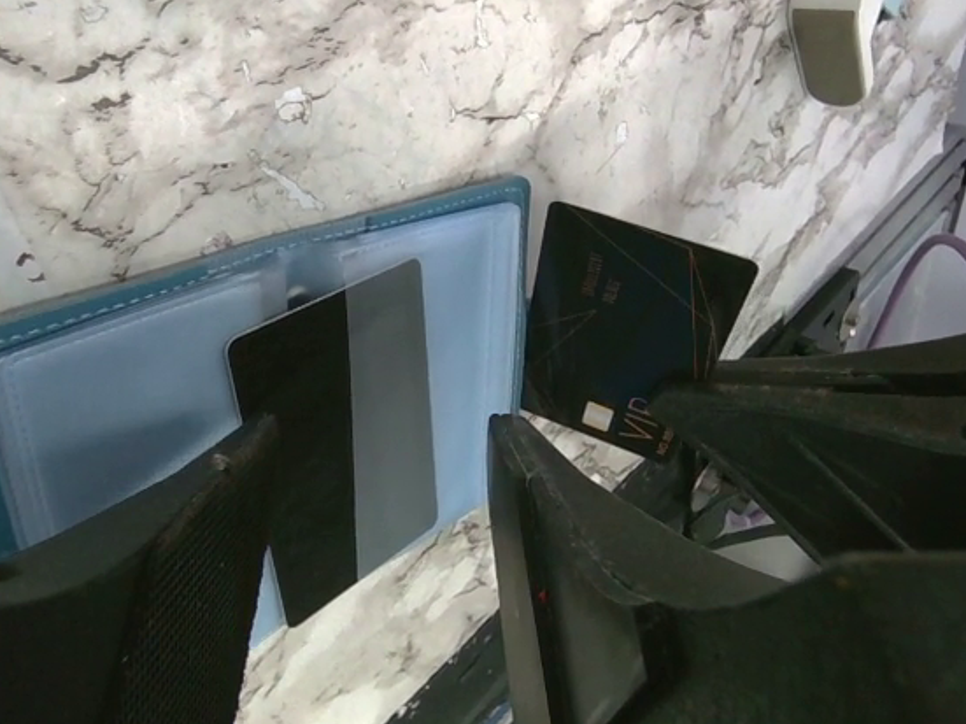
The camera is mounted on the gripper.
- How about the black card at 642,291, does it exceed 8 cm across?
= No
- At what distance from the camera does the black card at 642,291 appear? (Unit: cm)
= 20.4
